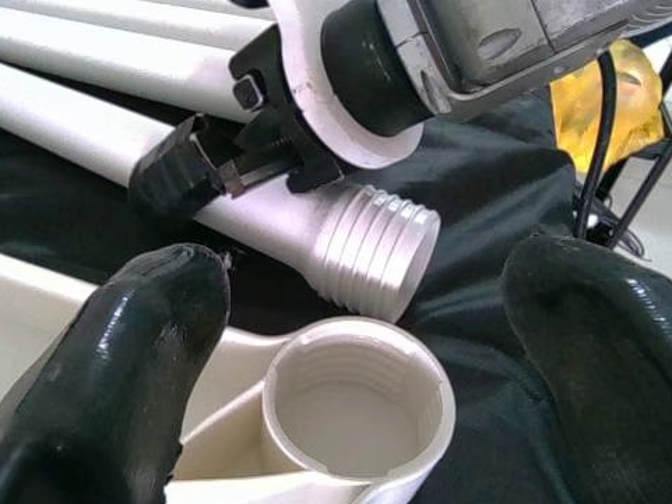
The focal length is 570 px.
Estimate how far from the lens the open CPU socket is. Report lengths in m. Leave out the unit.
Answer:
Not in frame.
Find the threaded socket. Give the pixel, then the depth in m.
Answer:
(x=349, y=408), 0.196m
